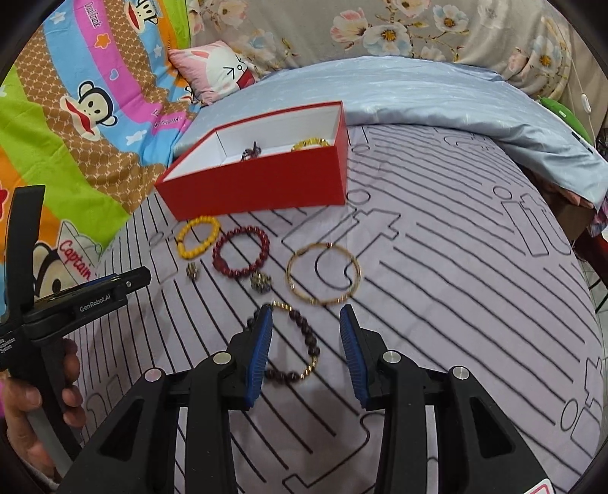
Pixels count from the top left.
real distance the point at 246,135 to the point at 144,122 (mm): 416
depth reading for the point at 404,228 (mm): 195
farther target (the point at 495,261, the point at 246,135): point at 246,135
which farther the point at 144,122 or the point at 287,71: point at 287,71
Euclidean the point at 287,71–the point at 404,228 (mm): 1046
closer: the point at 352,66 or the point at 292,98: point at 292,98
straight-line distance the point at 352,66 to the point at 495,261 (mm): 973
